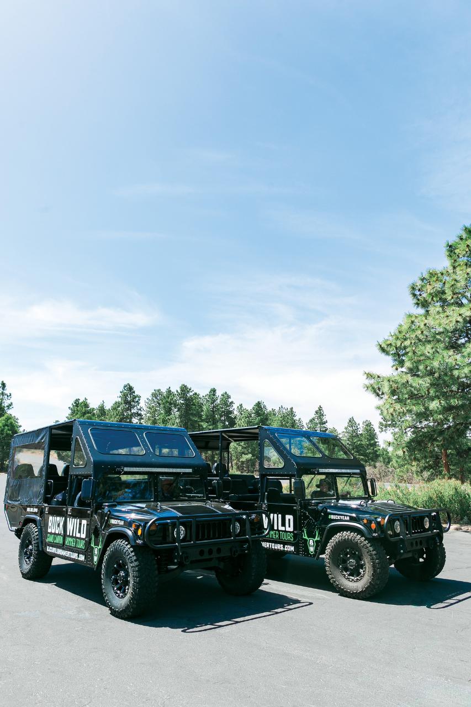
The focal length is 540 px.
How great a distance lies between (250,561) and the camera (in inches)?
283

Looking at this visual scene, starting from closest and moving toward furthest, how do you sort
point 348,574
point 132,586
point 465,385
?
point 132,586 → point 348,574 → point 465,385

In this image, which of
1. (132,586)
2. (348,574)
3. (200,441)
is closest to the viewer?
(132,586)

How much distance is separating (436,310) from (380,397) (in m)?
3.74

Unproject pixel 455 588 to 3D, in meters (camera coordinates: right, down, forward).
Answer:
(3.30, 3.52, 8.09)

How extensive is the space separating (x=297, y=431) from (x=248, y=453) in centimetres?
1475

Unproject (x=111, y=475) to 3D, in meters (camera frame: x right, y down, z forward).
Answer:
(-1.72, 1.69, 7.46)

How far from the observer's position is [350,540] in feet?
24.2

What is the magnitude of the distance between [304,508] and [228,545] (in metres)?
1.88

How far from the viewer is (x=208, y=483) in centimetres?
1015

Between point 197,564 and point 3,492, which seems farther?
point 3,492

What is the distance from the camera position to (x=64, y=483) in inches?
366

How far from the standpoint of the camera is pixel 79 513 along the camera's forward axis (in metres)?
7.36

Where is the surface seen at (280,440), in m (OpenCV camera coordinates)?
(0.77, 1.48, 9.17)

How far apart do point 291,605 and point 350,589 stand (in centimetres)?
90

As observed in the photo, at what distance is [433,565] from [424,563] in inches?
6.6

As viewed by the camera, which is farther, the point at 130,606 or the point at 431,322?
the point at 431,322

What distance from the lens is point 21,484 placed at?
9656mm

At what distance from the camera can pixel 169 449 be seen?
846 cm

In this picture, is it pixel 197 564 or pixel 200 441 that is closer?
pixel 197 564

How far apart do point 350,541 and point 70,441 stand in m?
4.55

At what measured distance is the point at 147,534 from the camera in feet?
19.9

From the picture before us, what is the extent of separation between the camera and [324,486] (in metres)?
9.02
